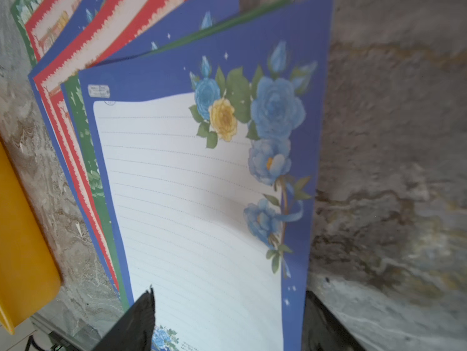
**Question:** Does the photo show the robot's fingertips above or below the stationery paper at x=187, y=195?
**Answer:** below

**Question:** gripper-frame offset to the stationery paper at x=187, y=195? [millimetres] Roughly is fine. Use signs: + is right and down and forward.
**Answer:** (-28, -22, 54)

